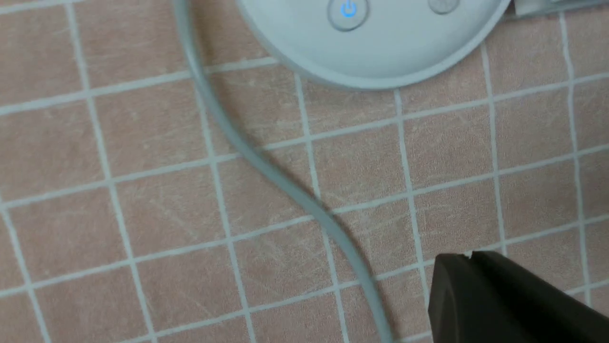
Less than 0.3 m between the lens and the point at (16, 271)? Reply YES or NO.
YES
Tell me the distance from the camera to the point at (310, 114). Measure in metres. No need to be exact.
0.22
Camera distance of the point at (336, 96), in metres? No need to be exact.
0.22
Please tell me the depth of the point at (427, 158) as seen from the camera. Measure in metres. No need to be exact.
0.24
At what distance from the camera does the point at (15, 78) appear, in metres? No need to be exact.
0.20
